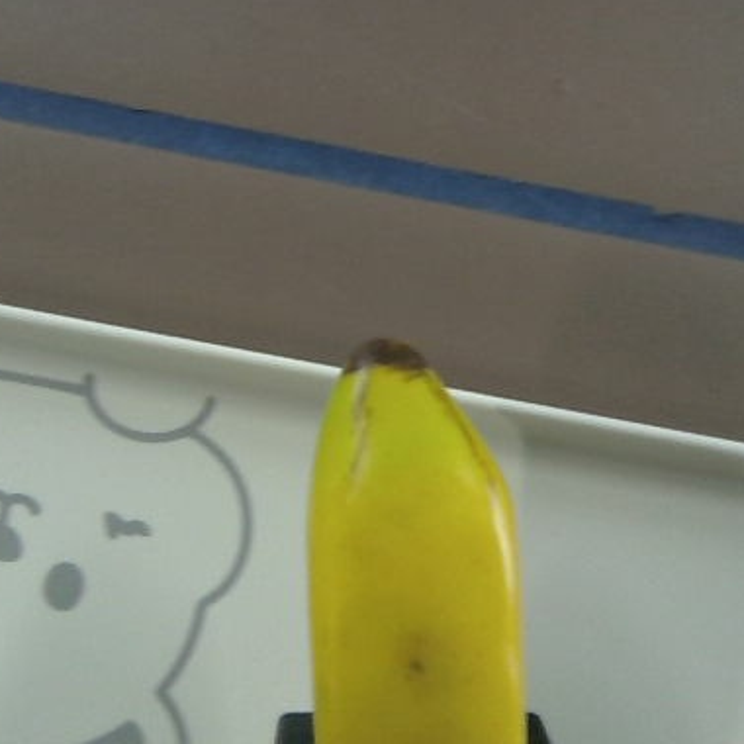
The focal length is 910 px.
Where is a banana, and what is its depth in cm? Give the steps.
Pixel: (414, 566)
Endpoints: (308, 547), (515, 540)
Size in the image = sqrt((515 - 308)**2 + (547 - 540)**2) = 207 px
Actual size ~ 3.1 cm
Distance from the camera = focal length * actual size / size in the image = 910 * 3.1 / 207 = 13.6 cm
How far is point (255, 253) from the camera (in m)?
0.226
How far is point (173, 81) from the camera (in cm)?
23.4
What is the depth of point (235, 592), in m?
0.208
